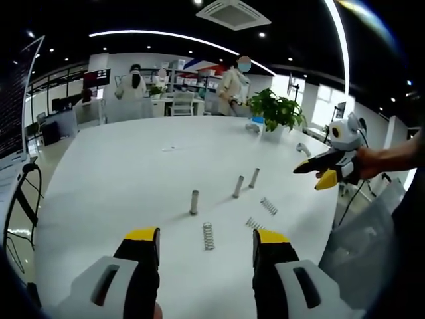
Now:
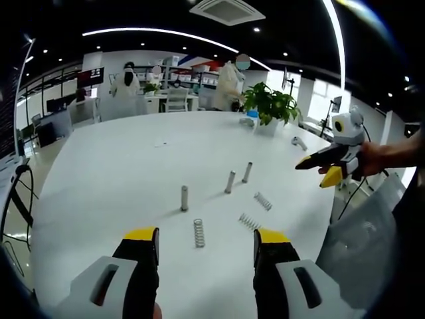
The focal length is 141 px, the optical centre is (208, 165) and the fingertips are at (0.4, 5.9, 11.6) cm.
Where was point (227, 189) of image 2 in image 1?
[235, 194]
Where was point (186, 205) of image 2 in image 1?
[196, 208]
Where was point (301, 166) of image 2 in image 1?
[299, 170]
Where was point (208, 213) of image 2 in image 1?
[217, 217]
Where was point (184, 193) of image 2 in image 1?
[195, 197]
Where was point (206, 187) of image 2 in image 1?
[215, 192]
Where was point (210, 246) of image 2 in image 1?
[219, 248]
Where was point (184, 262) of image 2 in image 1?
[193, 264]
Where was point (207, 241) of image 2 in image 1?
[215, 244]
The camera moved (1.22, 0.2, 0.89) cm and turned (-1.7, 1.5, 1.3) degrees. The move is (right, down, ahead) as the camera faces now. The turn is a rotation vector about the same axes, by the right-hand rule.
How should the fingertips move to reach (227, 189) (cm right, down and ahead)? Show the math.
Same point in image 1: (235, 194)
Lens distortion: small
Without the rotation = (235, 194) rotated by (1.7, -1.5, -1.3) degrees = (232, 189)
Parallax in x = 232 - 227 = 5 px, too small to triangulate
Depth: about 32.5 cm
Right of the camera: about 4.4 cm
Down from the camera: about 5.7 cm
From the fingertips = (right, down, depth) - fingertips = (4.4, 5.7, 32.5) - (0.4, 5.9, 11.6) = (4.0, -0.2, 20.9) cm
Is that point where the fingertips would close? no
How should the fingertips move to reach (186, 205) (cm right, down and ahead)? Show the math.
Same point in image 1: (196, 208)
Lens distortion: small
Without the rotation = (196, 208) rotated by (1.7, -1.5, -1.3) degrees = (193, 204)
Parallax in x = 193 - 186 = 7 px, too small to triangulate
Depth: about 26.0 cm
Right of the camera: about -4.2 cm
Down from the camera: about 7.6 cm
From the fingertips = (right, down, depth) - fingertips = (-4.2, 7.6, 26.0) - (0.4, 5.9, 11.6) = (-4.6, 1.7, 14.4) cm
Is that point where the fingertips would close? no
